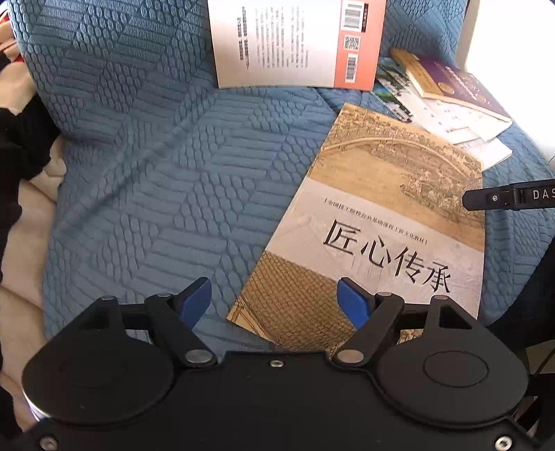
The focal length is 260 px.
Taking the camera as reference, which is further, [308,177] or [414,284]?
[308,177]

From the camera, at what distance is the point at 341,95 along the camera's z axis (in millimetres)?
319

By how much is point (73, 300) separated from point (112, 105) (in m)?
0.252

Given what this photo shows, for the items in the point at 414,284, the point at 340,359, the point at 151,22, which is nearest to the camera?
the point at 340,359

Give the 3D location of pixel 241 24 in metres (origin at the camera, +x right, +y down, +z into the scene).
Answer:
(-0.045, -0.240, 0.255)

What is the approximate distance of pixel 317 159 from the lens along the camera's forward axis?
25.6cm

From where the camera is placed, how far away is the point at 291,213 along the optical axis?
0.227 meters

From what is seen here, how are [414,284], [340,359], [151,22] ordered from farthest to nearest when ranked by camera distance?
1. [151,22]
2. [414,284]
3. [340,359]

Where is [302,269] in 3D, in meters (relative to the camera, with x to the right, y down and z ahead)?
(0.019, 0.039, 0.203)

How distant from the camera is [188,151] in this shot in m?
0.274

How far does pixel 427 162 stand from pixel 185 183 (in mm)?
260

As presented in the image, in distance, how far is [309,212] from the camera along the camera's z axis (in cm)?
22.5

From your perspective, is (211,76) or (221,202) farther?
(211,76)

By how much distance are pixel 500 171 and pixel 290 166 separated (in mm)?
303

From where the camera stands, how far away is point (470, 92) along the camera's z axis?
34.4 centimetres

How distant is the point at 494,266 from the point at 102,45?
512mm

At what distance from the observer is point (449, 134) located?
0.290 meters

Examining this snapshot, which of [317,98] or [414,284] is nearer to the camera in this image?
[414,284]

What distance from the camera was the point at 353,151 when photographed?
0.259m

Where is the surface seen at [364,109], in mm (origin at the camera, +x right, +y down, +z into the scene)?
(105, -134, 288)

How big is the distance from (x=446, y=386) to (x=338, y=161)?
0.765ft

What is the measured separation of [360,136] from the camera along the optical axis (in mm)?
271

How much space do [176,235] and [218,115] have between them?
0.163 m
